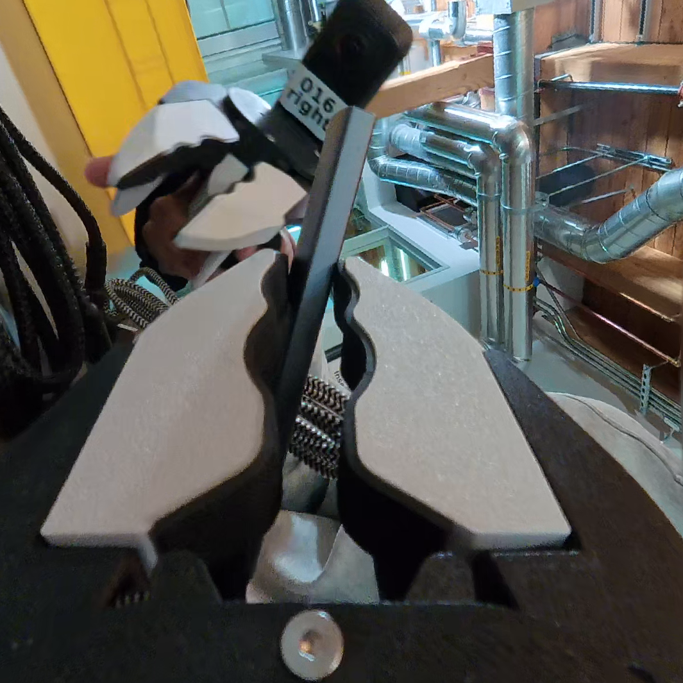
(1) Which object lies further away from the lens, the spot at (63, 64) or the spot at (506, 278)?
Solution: The spot at (506, 278).
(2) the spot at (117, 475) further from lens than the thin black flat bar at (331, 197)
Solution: No.
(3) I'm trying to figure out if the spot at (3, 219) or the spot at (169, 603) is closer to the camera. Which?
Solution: The spot at (169, 603).
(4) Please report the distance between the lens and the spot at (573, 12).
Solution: About 302.4 cm.
